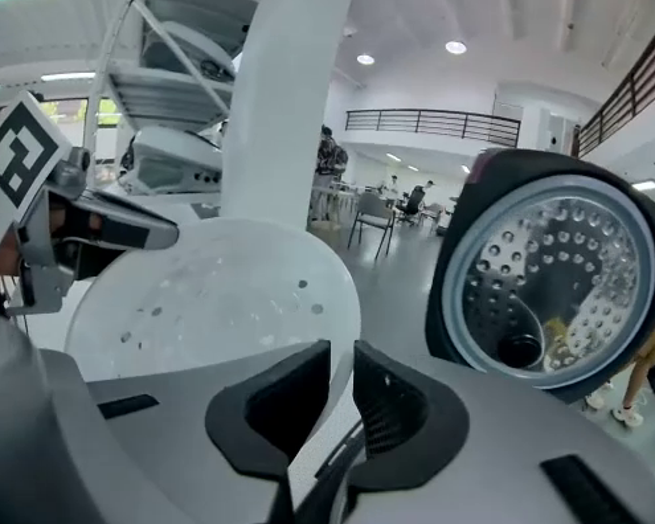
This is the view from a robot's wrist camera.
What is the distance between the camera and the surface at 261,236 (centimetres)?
Around 17.6 centimetres

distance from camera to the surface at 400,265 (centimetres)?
Around 242.0 centimetres

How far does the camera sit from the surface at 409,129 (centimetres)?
Around 474.4 centimetres

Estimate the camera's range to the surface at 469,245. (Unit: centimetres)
Around 15.3 centimetres

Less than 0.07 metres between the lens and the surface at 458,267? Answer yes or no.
No

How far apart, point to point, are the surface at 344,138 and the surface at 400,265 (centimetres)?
Around 558.9 centimetres

